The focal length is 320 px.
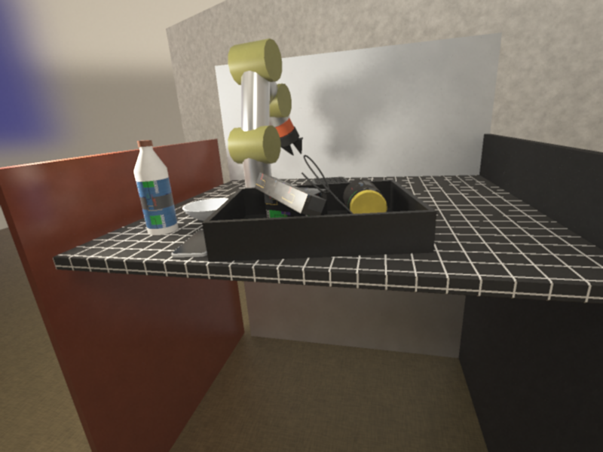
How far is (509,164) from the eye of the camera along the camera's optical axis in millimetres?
905

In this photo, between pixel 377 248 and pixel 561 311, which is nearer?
pixel 377 248

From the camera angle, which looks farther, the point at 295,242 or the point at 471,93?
the point at 471,93

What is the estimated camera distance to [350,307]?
1.50 meters

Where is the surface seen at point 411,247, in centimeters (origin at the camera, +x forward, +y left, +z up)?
(55.2, -19.2, -3.7)

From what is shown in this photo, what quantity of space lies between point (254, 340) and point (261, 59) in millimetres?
1333

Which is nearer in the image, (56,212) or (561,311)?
(561,311)

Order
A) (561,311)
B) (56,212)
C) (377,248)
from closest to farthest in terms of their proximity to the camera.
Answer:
(377,248)
(561,311)
(56,212)

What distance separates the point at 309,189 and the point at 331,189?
0.357 ft

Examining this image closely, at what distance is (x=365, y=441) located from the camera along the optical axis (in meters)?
1.10

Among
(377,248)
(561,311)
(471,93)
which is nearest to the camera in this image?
(377,248)

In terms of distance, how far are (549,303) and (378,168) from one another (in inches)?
29.11

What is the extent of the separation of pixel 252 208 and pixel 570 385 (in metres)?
0.77

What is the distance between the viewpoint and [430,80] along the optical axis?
3.695 ft

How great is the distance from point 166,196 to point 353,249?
1.486 ft

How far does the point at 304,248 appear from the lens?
0.56m

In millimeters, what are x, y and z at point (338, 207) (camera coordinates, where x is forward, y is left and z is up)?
(833, -96, 48)

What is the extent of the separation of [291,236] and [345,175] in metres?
0.81

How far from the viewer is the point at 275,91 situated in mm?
963

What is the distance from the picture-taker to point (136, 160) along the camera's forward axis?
94.2 cm

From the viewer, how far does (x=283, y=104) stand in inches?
39.83

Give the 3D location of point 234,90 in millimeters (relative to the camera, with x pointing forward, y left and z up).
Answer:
(1301, 276, 554)

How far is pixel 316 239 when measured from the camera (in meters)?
0.55
